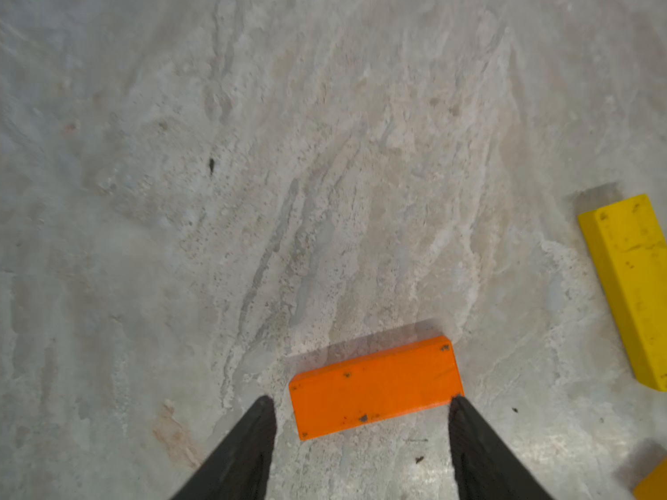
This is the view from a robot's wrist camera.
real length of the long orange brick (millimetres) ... 88
